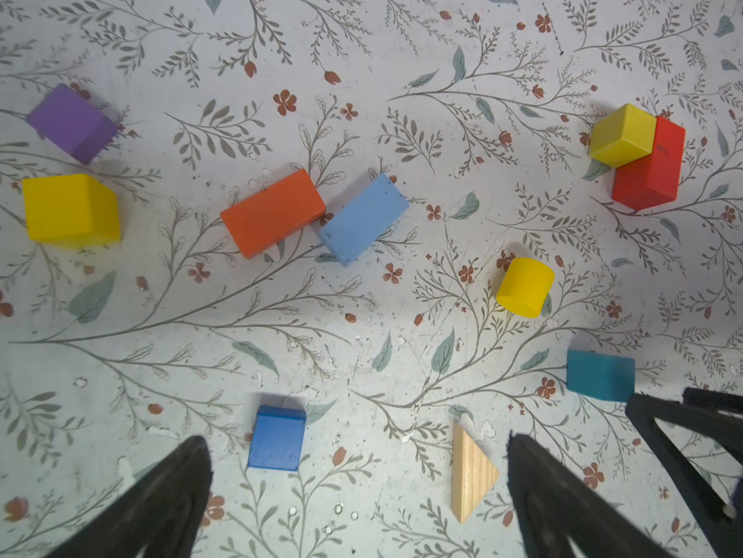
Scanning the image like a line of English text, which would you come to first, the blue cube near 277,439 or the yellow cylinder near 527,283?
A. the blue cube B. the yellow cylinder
A
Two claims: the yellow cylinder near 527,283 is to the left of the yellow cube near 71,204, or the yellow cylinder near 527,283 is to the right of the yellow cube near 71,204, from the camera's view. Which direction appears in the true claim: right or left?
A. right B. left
A
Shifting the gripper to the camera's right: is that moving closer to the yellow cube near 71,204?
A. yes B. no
B
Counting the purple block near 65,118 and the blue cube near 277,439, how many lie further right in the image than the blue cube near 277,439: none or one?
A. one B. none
B
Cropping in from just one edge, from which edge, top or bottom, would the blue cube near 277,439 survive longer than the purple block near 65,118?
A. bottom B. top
B
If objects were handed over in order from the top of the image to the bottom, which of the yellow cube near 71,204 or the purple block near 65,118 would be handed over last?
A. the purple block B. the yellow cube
B
